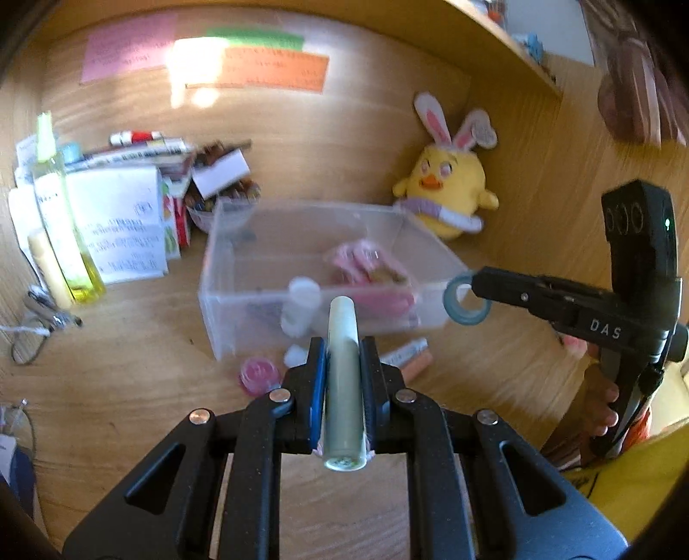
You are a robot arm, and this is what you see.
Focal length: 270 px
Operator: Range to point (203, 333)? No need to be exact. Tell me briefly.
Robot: Point (203, 333) is at a depth of 0.22 metres.
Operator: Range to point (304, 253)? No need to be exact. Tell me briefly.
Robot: Point (304, 253) is at a depth of 0.35 metres.
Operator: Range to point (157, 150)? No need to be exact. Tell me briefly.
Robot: Point (157, 150) is at a depth of 0.21 metres.
